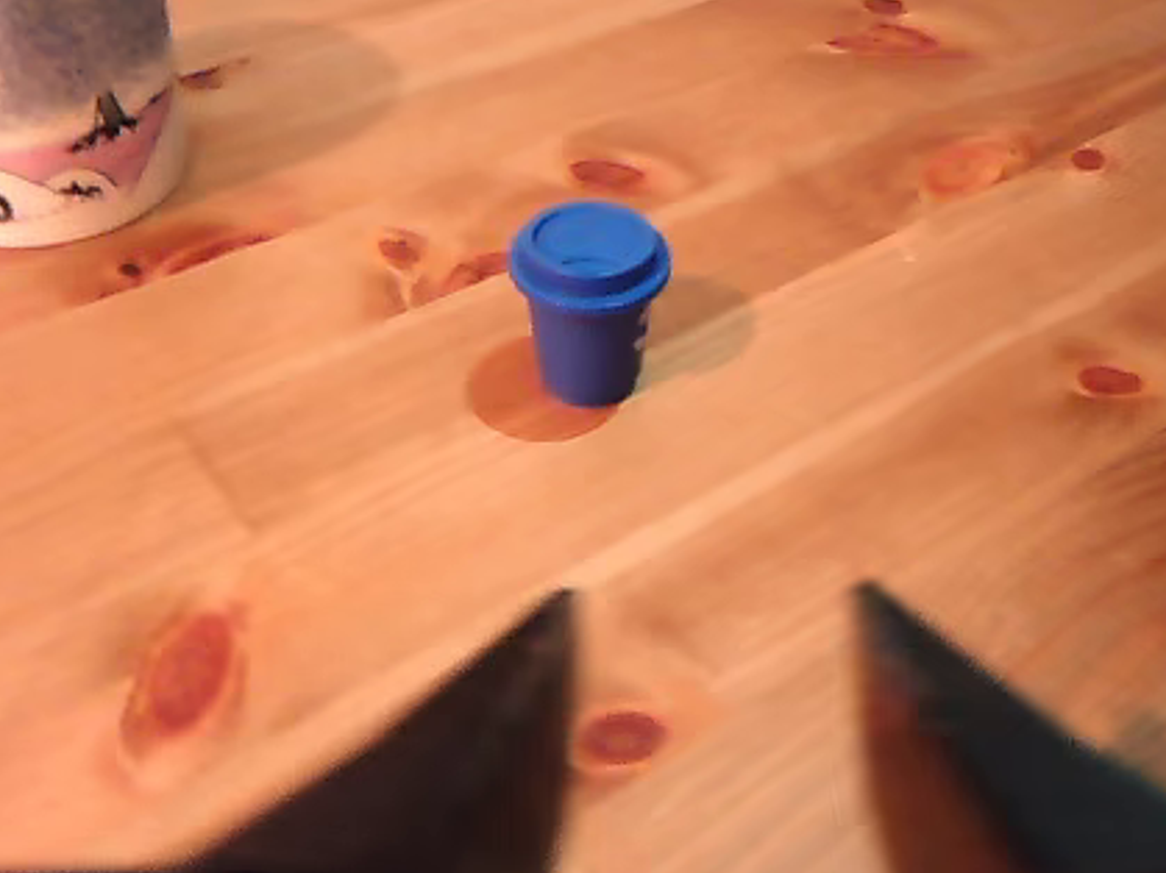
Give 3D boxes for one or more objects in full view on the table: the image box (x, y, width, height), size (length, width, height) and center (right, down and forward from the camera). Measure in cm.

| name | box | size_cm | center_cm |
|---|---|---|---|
| small blue cup | [509, 200, 162, 206] | [3.3, 2.9, 4.3] | [0.2, -2.7, 29.2] |

